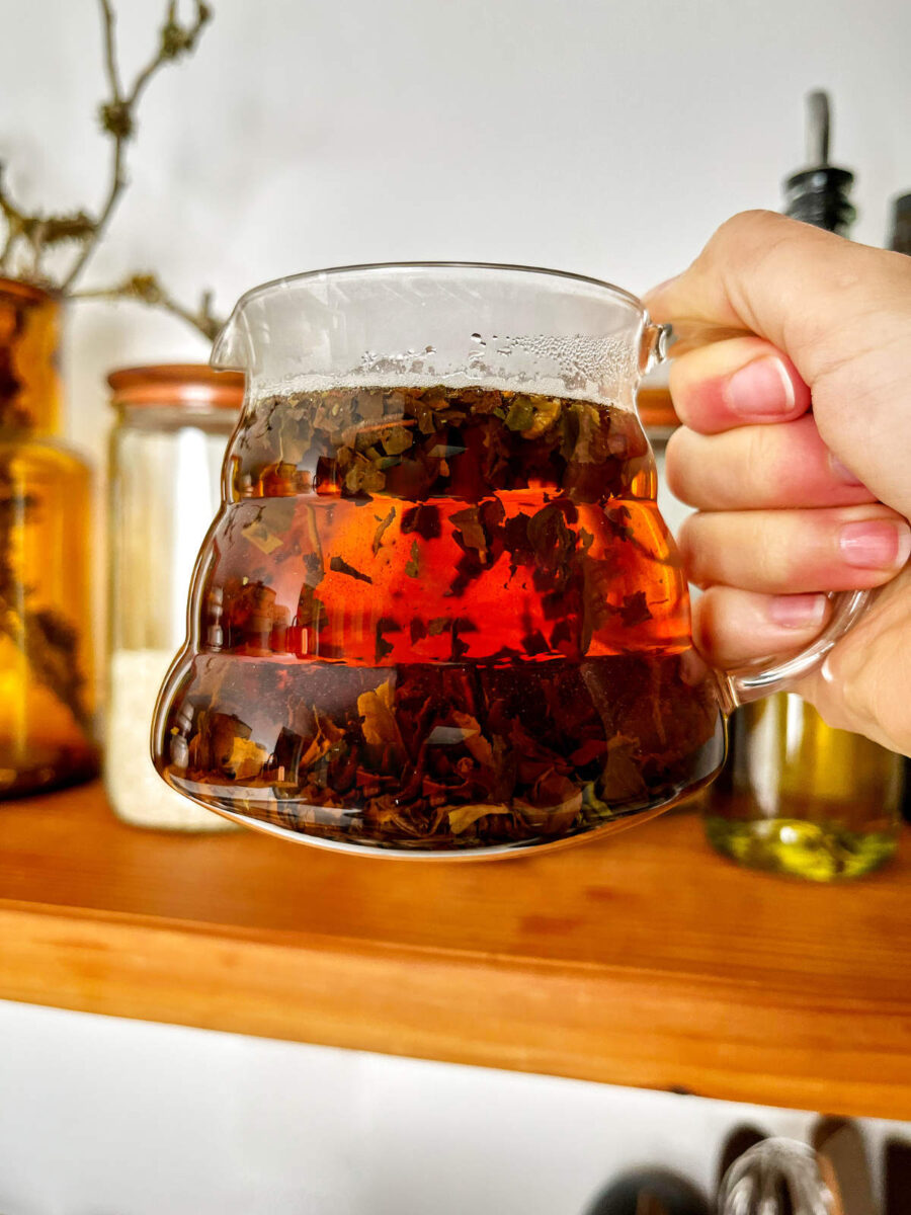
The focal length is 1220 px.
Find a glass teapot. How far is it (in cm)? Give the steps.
Location: (444, 575)
Opposite edges: (425, 263), (464, 857)
Size in pixels = sqrt((464 - 425)**2 + (857 - 263)**2) = 595 px
Physical size ~ 10.9 cm
Distance = focal length * physical size / size in pixels = 1220 * 10.9 / 595 = 22.3 cm
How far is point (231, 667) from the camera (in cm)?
23.2
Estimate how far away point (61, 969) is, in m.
0.28
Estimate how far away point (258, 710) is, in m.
0.22
